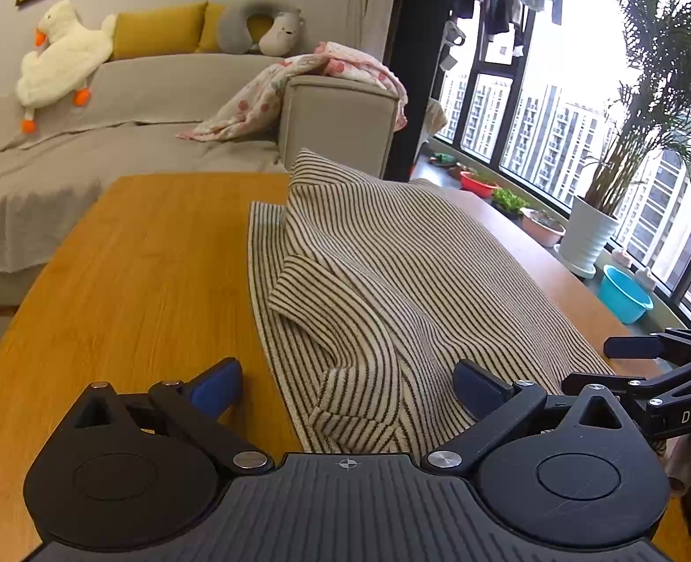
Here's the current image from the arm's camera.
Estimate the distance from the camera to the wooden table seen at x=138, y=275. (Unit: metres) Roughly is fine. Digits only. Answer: 0.19
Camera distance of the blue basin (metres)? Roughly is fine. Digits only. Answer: 1.18
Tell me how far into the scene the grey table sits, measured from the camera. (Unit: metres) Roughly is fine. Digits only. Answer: Grey table not visible
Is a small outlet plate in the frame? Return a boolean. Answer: False
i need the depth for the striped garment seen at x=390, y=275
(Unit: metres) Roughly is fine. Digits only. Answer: 0.18
